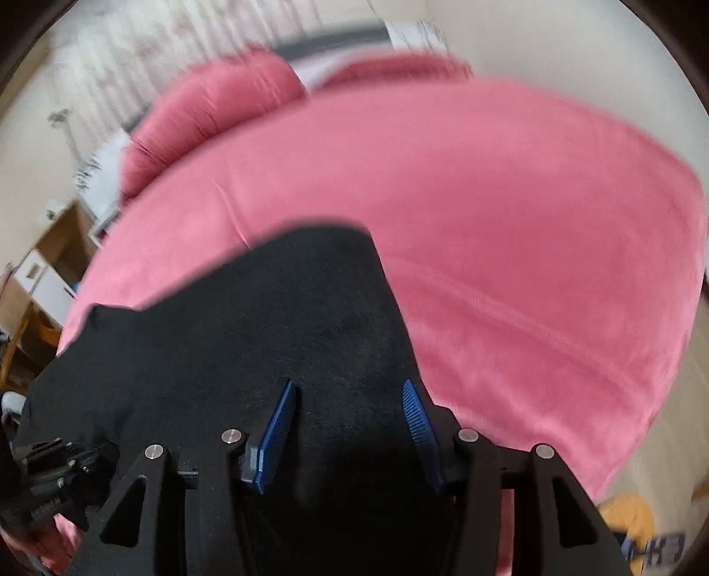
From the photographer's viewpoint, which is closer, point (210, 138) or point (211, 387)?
point (211, 387)

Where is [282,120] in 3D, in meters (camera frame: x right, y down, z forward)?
(-0.189, -0.523, 0.621)

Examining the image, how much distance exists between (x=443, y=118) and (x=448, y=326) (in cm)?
39.9

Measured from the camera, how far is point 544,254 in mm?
156

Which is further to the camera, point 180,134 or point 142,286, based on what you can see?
point 180,134

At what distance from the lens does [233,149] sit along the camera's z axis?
566 mm

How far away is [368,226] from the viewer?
214 mm

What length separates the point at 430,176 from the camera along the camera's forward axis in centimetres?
24.5

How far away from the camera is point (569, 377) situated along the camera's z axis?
0.352 ft

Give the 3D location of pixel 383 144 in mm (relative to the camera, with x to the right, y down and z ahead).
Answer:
(44, -220, 321)

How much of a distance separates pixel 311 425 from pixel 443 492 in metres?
0.073

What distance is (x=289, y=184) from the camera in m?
0.307

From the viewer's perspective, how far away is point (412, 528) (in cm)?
8.1

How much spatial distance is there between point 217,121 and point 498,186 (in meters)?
1.018

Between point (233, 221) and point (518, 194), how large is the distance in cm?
30.4

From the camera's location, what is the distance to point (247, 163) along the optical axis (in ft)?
1.403

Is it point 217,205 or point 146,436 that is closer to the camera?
point 146,436
